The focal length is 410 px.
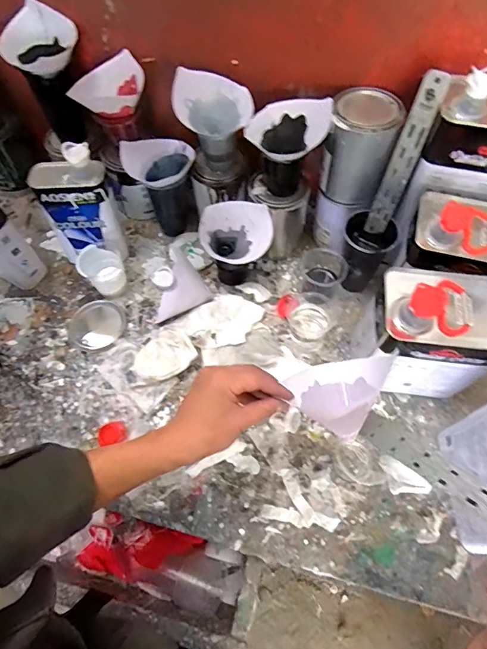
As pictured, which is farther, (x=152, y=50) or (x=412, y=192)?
(x=152, y=50)

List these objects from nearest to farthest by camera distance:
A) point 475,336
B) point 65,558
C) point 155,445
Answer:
point 155,445 → point 475,336 → point 65,558

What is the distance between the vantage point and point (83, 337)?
0.69 metres

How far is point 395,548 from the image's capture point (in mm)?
552

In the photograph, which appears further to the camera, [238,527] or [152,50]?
[152,50]

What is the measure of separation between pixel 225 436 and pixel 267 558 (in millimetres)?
267

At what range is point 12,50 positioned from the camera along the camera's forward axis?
0.64 meters

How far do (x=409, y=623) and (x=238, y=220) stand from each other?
3.972 ft

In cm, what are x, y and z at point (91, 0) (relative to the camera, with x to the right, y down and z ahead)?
(-21.7, -46.4, 59.0)

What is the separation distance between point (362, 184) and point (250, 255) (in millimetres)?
209

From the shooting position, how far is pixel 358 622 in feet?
3.83

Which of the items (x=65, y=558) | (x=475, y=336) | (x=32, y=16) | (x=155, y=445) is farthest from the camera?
(x=65, y=558)

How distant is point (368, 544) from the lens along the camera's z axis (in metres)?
0.55

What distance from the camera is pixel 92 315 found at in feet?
2.46

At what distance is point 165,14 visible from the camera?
0.62m

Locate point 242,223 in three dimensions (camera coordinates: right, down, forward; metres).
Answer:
(-0.002, -0.172, 0.699)

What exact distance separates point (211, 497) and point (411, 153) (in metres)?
0.56

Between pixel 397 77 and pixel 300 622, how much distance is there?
1.34m

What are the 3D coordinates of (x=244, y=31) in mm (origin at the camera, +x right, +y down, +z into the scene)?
(2, -447, 627)

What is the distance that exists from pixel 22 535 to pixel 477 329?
51.6 centimetres

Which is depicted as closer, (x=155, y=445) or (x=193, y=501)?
(x=155, y=445)

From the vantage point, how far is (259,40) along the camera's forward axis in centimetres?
63.3

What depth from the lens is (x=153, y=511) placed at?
578 mm
